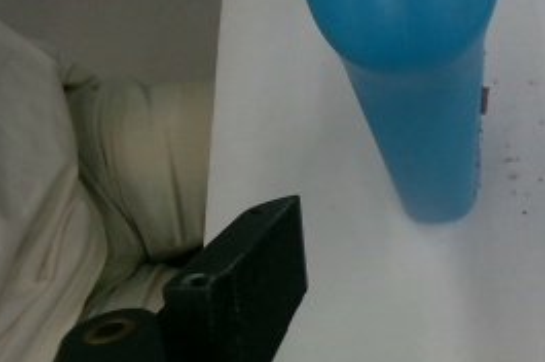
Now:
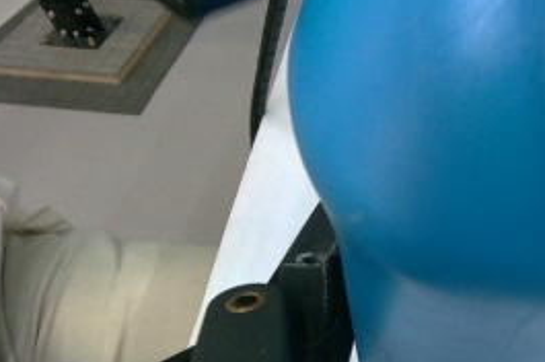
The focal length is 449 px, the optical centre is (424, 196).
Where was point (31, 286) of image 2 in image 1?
[87, 128]
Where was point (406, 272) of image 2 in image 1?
moved
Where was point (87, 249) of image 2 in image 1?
[119, 94]
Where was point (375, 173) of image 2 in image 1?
out of view
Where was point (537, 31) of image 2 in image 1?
out of view
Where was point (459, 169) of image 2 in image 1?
out of view
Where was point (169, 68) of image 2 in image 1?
out of view
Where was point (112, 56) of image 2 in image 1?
out of view
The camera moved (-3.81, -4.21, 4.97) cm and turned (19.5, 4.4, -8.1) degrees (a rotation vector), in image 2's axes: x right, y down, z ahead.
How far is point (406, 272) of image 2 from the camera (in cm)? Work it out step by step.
Same point in image 1: it moved, so can't triangulate
Depth by eye: about 5.0 cm
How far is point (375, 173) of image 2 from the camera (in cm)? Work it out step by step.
Same point in image 1: out of view, so can't triangulate
Depth by eye: about 4.7 cm
